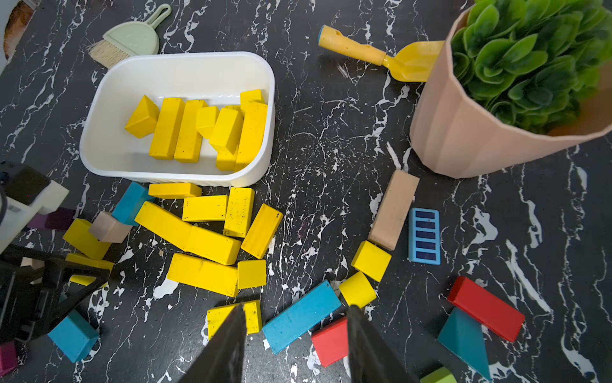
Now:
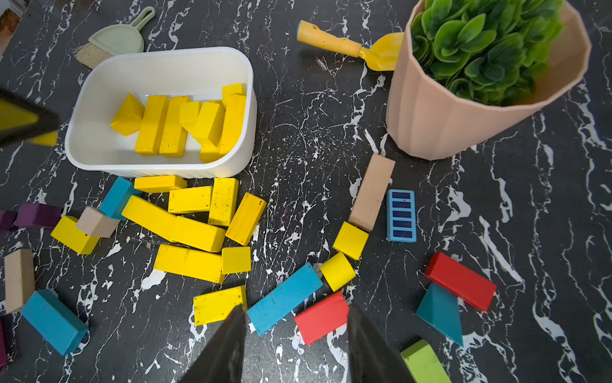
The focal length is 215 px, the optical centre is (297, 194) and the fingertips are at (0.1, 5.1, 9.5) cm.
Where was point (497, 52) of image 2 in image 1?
[544, 74]
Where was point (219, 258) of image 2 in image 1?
[234, 271]
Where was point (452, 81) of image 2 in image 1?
[494, 103]
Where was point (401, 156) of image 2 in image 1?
[424, 172]
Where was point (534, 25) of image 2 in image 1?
[589, 47]
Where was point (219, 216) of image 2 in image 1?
[235, 228]
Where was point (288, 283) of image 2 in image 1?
[305, 301]
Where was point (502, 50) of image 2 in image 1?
[550, 72]
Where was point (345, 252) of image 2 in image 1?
[365, 273]
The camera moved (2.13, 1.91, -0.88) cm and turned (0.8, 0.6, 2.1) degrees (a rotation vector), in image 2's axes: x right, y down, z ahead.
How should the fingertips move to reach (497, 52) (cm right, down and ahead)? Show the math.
Match in image 1: (544, 74)
Lens distortion: small
With the camera's turn undone = (544, 74) rotated by (-0.8, -0.6, -2.1) degrees = (533, 71)
Disparity in x = 533 − 497 = 36 px
Pixels from centre = 533 − 297 = 236 px
Depth = (focal length × move right − pixels from centre × move ahead) ÷ disparity = (215 × 2.13 − 236 × (-0.88)) ÷ 36 = (457.95 − (-207.68)) ÷ 36 = 665.63 ÷ 36 = 18.5 cm
Right of the camera ≈ 17.3 cm
Down from the camera ≈ -11.4 cm
From the fingertips = (right, down, depth) − fingertips = (17.3, -11.4, 18.5) − (0.1, 5.1, 9.5) = (17.2, -16.5, 9.0) cm
Is that point where the fingertips would close? no
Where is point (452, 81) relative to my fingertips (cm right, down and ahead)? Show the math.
Match in image 1: (494, 103)
Lens distortion: small
With the camera's turn undone = (494, 103) rotated by (-0.8, -0.6, -2.1) degrees = (485, 100)
Disparity in x = 485 − 452 = 33 px
Pixels from centre = 485 − 297 = 188 px
Depth = (focal length × move right − pixels from centre × move ahead) ÷ disparity = (215 × 2.13 − 188 × (-0.88)) ÷ 33 = (457.95 − (-165.44)) ÷ 33 = 623.39 ÷ 33 = 18.9 cm
Right of the camera ≈ 13.8 cm
Down from the camera ≈ -9.3 cm
From the fingertips = (right, down, depth) − fingertips = (13.8, -9.3, 18.9) − (0.1, 5.1, 9.5) = (13.7, -14.4, 9.4) cm
Is that point where the fingertips would close? no
